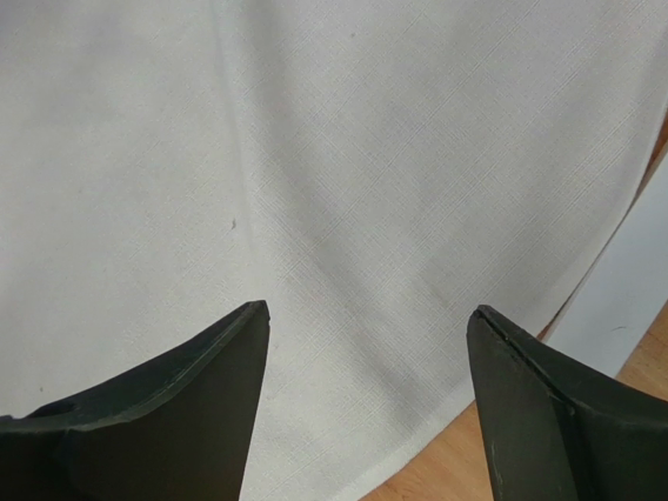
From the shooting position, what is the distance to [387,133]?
240 millimetres

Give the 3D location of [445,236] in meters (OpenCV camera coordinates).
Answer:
(0.052, -0.006, 0.232)

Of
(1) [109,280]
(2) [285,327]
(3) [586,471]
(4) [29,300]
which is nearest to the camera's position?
(3) [586,471]

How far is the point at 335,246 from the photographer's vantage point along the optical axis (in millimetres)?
250

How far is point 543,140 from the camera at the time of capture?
0.216m

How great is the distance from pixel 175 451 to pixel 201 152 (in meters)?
0.219

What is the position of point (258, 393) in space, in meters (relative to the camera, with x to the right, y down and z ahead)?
(-0.020, 0.038, 0.135)

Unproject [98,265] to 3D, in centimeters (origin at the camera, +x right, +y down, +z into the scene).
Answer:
(-13.7, 0.9, 30.5)

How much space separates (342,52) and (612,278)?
16.0 cm

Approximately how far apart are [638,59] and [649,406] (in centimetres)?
18.5

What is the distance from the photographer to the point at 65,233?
31.4cm

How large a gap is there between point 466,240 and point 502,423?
0.134 metres

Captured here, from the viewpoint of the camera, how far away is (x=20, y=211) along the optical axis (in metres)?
0.327

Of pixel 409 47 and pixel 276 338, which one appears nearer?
pixel 409 47

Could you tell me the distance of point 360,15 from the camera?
0.800 ft

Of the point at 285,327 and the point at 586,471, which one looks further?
the point at 285,327

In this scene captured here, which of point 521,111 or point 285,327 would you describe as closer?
point 521,111

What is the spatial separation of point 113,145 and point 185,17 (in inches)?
3.26

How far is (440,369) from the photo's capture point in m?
0.235

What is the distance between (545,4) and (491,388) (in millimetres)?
180

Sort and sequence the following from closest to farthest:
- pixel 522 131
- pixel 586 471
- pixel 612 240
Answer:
pixel 586 471 → pixel 612 240 → pixel 522 131

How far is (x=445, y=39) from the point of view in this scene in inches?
9.05

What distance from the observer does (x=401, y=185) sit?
23.9 centimetres
